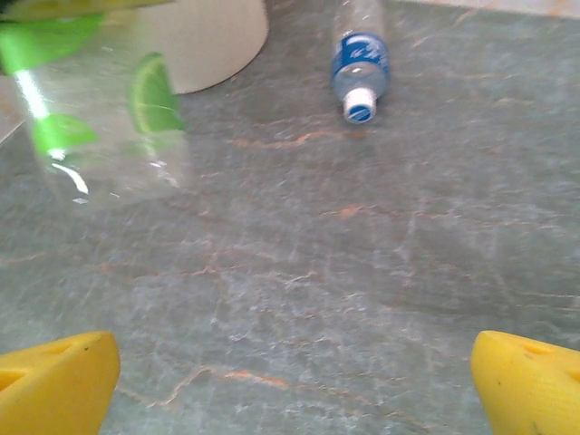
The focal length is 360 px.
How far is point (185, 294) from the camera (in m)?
0.347
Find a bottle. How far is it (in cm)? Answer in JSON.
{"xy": [361, 72], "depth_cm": 36.4}
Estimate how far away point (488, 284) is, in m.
0.289
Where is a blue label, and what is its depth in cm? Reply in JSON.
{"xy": [359, 47], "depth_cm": 37.1}
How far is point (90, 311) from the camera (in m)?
0.361
